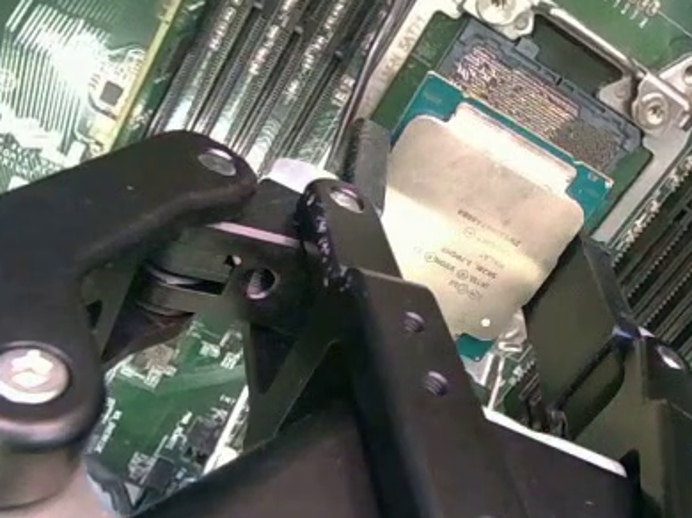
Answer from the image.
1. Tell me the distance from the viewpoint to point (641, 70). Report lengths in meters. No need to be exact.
0.16
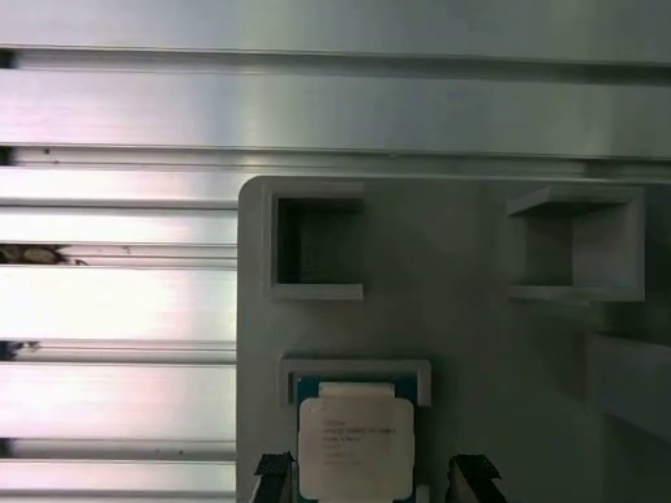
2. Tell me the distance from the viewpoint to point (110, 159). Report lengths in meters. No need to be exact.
0.21
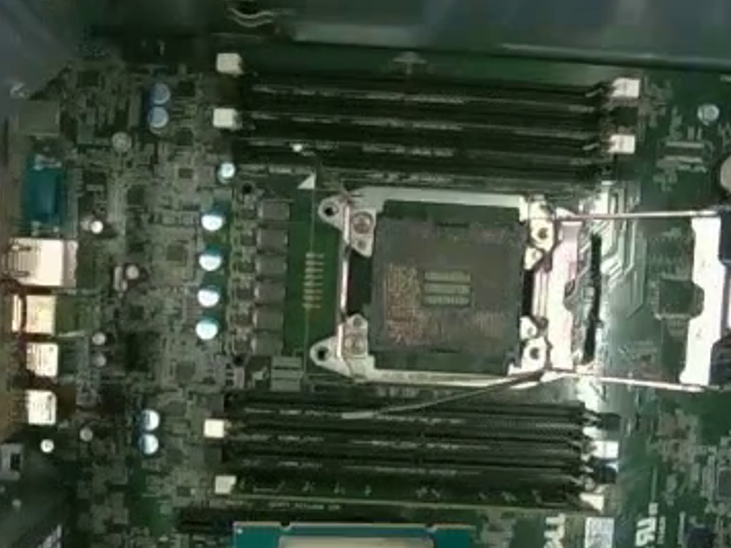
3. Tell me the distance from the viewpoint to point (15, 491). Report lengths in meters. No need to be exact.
0.29
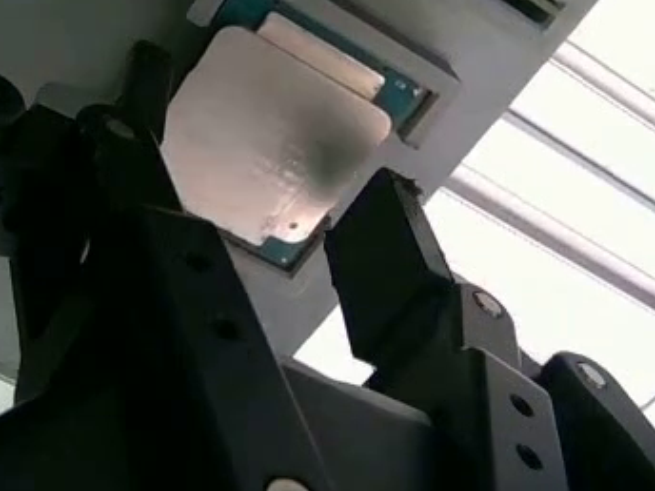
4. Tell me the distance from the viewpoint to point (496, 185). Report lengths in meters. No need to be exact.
0.20
